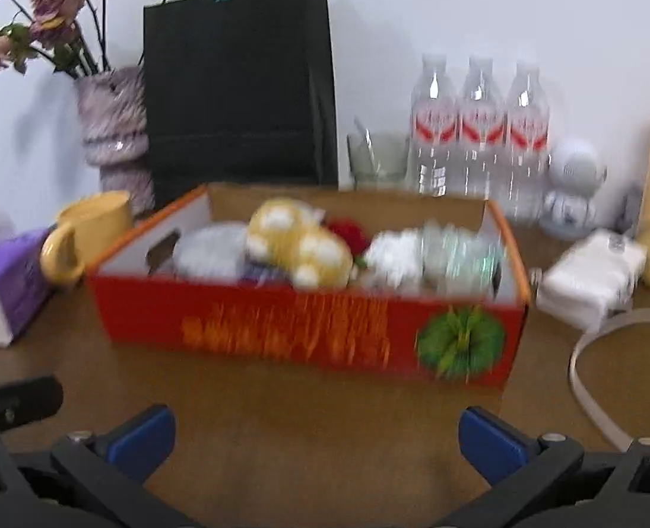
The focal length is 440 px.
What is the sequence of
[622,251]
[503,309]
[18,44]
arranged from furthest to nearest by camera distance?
[18,44] → [622,251] → [503,309]

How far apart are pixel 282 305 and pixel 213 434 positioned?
9.3 centimetres

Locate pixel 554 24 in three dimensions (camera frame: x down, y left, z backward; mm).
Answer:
(-332, -308, -476)

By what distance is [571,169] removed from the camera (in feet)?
1.627

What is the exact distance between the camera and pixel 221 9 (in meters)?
0.487

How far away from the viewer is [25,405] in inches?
5.49

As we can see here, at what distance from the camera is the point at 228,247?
39.6 centimetres

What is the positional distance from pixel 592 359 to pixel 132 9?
0.799 meters

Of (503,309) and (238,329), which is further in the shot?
(238,329)

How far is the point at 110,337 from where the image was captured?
0.342m

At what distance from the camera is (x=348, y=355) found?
28.9cm

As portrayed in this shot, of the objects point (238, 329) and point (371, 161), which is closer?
point (238, 329)

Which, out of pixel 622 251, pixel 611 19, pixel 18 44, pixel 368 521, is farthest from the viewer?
pixel 18 44

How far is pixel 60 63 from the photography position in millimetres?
537

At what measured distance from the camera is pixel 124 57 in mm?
648

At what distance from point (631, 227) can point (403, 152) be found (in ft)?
1.141

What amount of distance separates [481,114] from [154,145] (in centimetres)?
44.5

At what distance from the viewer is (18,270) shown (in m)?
0.360

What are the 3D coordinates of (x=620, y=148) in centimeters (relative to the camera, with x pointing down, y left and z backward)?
(-17.8, -42.4, -51.9)

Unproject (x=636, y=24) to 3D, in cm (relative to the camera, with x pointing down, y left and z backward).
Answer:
(-34.8, -43.1, -43.4)

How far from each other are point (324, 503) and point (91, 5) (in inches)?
24.99

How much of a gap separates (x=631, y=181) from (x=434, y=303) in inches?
19.66

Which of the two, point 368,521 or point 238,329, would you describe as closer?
point 368,521
